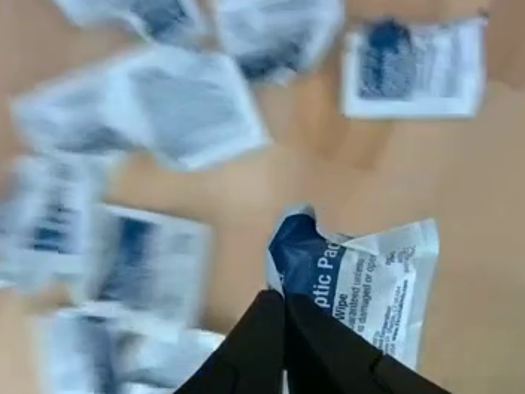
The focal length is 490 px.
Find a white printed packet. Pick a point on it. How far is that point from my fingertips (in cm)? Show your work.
Where the fingertips would meet: at (292, 322), depth ≈ 10.9 cm
White printed packet: at (281, 20), depth ≈ 18.7 cm
Forward = object depth − fingertip depth = 18.7 − 10.9 = 7.8 cm
Right of the fingertips ≈ 0.3 cm
Down from the fingertips ≈ -10.3 cm
Distance = √(forward² + right² + down²) = √(7.8² + 0.3² + (-10.3)²) = 12.9 cm
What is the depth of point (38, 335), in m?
0.23
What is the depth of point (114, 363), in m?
0.22
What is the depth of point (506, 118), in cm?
18.6
